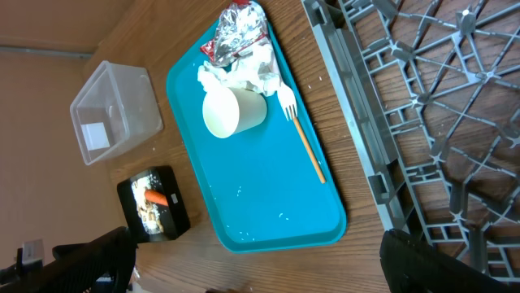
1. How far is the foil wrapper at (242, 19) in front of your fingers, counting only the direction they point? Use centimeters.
about 36.8 cm
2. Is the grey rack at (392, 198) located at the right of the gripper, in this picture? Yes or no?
yes
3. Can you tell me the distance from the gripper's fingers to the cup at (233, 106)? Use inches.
about 11.5 in
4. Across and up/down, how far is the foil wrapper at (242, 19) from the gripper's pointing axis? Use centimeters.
left by 2.6 cm / up by 7.9 cm
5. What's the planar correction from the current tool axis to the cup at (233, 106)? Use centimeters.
left by 3.6 cm / down by 3.2 cm
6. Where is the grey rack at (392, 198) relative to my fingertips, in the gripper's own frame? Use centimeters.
right by 13.7 cm / down by 8.9 cm / forward by 15.0 cm
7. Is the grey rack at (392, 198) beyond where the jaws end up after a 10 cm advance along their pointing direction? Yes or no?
yes
